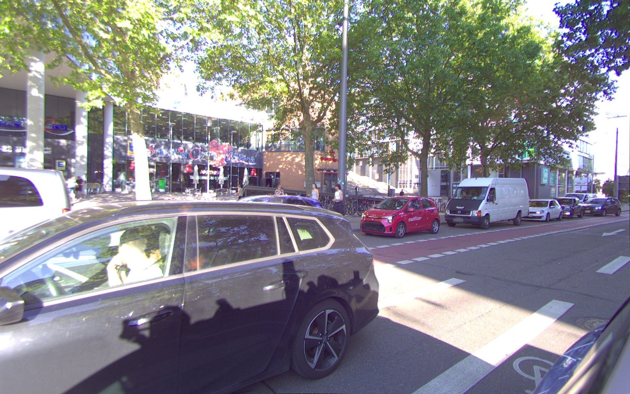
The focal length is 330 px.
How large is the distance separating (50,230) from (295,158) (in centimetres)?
4347

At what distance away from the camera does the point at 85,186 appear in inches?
1077

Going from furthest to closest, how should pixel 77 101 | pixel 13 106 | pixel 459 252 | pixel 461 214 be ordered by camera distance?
pixel 13 106
pixel 461 214
pixel 77 101
pixel 459 252

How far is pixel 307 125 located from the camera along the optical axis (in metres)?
18.7

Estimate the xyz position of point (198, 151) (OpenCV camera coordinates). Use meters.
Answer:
(-14.18, -5.08, 40.96)

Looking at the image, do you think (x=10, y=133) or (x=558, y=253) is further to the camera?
(x=10, y=133)

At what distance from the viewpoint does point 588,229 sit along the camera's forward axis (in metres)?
14.9

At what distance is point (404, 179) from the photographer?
76099mm

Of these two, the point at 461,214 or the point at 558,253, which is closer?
the point at 558,253

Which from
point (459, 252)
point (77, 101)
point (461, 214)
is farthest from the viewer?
point (461, 214)

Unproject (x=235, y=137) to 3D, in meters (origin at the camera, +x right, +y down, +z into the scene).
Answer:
(-11.65, -8.32, 50.57)

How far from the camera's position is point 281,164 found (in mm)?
45415

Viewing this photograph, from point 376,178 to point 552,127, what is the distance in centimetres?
5335

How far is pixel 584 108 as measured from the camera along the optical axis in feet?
100

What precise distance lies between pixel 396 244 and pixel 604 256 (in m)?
5.02

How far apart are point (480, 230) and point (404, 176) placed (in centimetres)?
6386

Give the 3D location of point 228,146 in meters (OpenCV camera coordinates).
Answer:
(-11.00, -6.00, 43.34)

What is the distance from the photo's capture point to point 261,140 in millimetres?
47025

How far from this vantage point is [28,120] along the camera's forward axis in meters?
19.7

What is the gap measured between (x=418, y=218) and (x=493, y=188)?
6748 mm

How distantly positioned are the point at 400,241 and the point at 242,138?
42.1m

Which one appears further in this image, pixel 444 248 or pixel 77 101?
pixel 77 101

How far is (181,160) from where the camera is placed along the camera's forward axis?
131 feet
